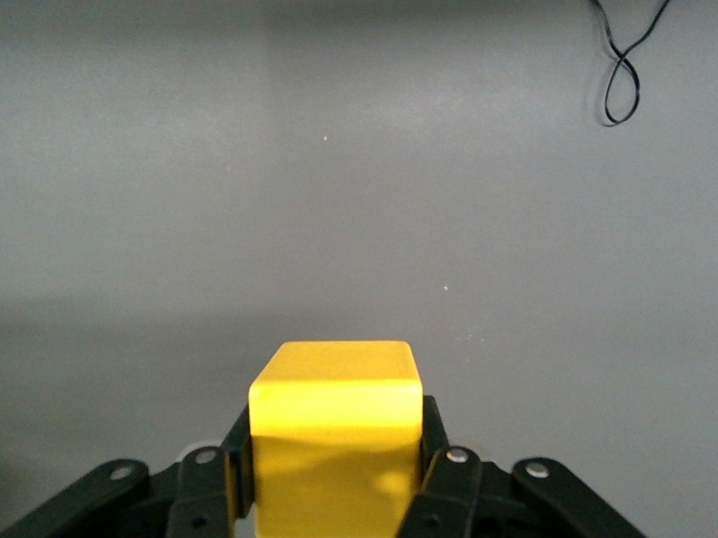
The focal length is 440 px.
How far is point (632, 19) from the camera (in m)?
0.485
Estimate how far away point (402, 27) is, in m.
0.488
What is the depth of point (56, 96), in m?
0.506
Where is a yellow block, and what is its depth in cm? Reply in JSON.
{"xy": [334, 432], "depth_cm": 12.0}
